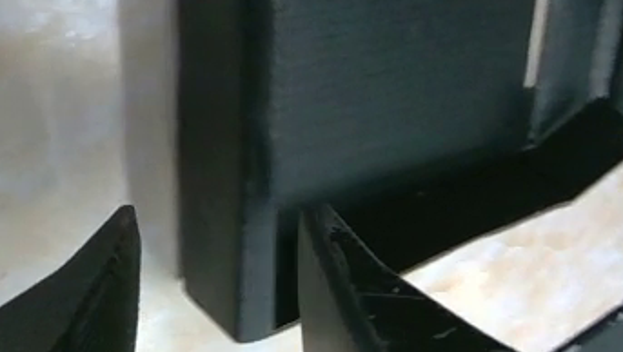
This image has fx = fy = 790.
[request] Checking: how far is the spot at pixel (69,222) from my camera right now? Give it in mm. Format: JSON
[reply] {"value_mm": 163}
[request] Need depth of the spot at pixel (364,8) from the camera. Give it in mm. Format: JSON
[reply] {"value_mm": 188}
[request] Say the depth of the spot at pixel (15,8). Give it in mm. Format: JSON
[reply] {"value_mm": 137}
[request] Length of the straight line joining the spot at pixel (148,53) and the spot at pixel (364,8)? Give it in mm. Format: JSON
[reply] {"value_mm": 56}
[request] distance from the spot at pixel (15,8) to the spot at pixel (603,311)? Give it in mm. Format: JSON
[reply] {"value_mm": 293}
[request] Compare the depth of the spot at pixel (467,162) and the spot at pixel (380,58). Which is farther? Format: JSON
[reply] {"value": "spot at pixel (467,162)"}
